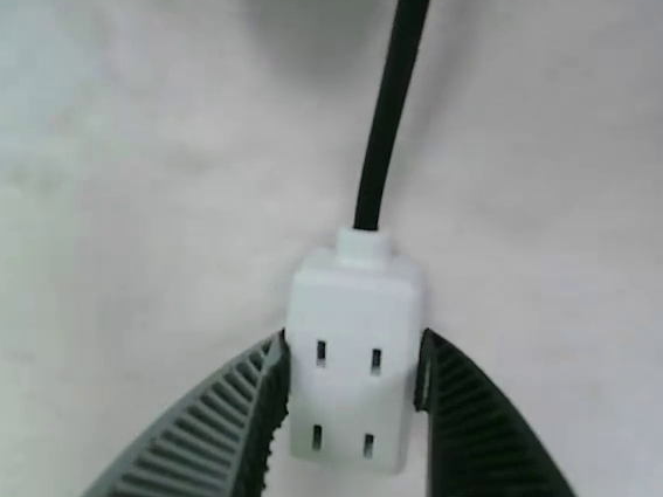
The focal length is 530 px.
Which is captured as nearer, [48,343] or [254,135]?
[254,135]

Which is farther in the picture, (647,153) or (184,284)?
(184,284)

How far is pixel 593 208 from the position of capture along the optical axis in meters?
0.116

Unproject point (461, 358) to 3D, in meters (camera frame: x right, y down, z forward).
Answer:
(0.027, 0.023, 0.110)

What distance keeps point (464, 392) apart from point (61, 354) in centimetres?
10.9

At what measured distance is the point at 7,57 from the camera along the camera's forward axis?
11.6 centimetres

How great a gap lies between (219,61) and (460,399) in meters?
0.084

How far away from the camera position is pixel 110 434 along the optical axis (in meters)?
0.155

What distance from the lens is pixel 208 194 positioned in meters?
0.124

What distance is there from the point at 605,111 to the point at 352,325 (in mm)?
68

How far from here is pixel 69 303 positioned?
5.48 inches

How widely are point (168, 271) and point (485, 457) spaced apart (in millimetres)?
86

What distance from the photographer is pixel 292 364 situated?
112mm

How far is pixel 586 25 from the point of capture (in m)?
0.103

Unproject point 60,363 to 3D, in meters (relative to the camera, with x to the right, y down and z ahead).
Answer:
(-0.075, 0.032, 0.147)

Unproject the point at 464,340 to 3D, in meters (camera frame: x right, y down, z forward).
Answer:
(0.033, 0.023, 0.132)

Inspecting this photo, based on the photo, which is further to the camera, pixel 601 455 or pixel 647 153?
pixel 601 455

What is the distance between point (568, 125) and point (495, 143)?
15 millimetres

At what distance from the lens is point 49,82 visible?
11.7 cm

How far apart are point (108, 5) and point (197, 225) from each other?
0.162 ft

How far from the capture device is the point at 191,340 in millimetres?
140
